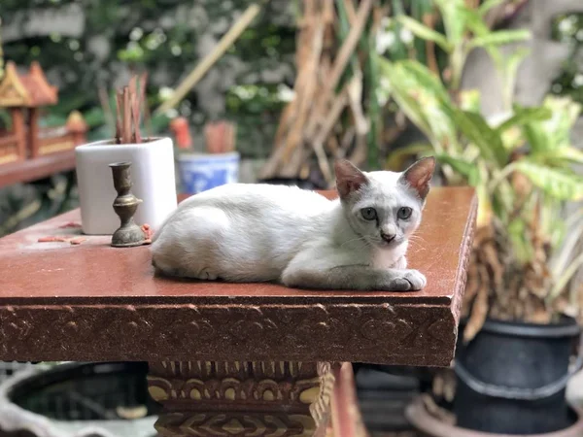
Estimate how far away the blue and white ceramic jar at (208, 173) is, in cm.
279.1
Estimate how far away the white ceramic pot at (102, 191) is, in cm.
151.2
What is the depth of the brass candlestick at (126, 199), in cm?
140.6
